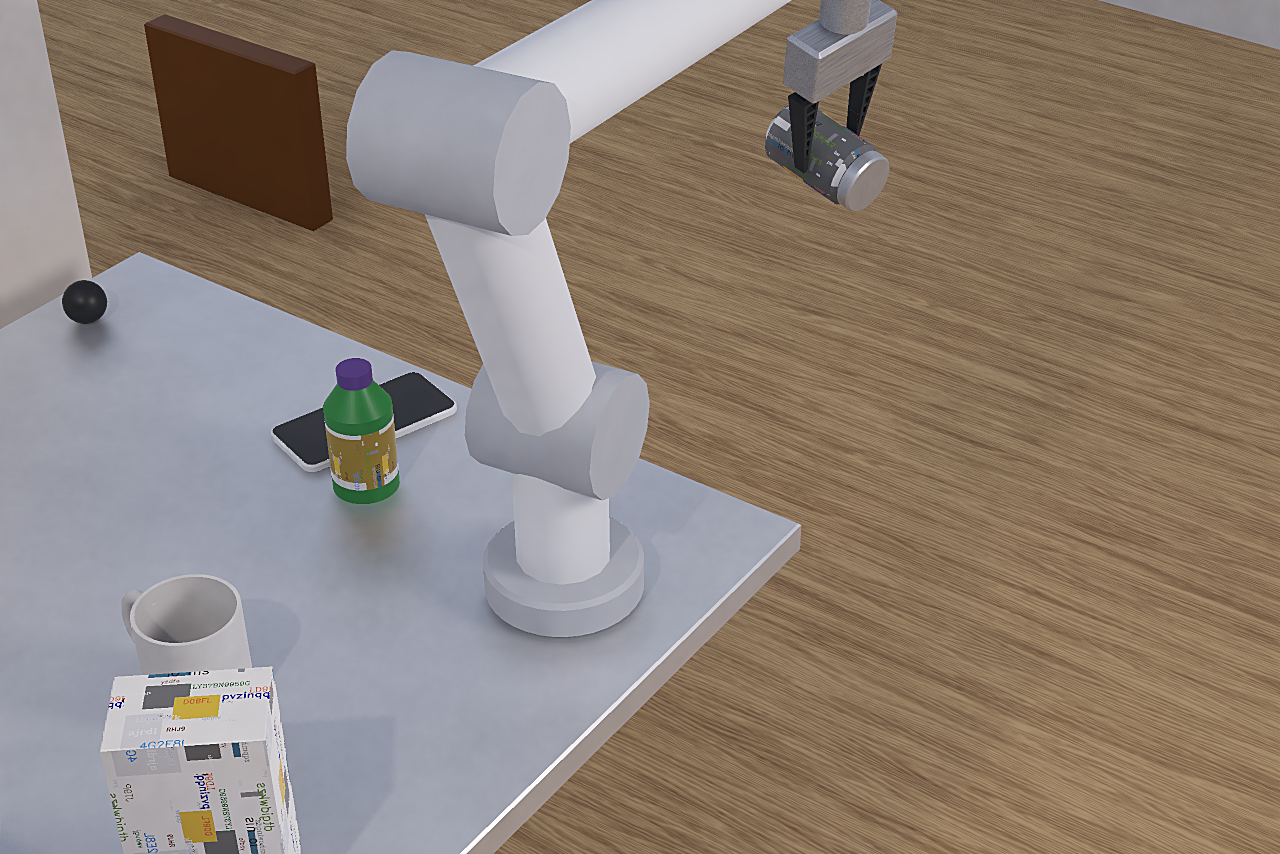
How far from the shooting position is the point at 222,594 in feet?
4.733

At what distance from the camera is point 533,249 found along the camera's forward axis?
1.277 m

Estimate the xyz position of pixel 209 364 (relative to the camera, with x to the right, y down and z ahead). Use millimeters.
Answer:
(-411, -60, 1841)

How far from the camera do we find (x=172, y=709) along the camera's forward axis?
1.212 meters

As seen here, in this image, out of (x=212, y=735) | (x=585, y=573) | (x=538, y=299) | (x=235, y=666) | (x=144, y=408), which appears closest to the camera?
(x=212, y=735)

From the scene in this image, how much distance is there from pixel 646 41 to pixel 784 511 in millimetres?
1836

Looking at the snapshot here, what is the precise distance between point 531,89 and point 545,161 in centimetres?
5.7

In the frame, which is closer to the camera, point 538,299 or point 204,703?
point 204,703

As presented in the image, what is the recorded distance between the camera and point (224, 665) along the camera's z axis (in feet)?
4.611

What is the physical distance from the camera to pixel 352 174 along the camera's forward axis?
1219 mm

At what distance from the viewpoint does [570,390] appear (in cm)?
139.4

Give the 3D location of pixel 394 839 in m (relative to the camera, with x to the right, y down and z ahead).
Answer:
(-0.172, 0.288, 1.348)

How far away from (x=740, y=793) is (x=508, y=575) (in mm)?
1169

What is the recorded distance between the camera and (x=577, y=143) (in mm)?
4170

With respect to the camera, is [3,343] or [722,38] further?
[3,343]

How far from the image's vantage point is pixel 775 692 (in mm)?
2767

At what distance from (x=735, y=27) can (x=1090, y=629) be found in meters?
1.660
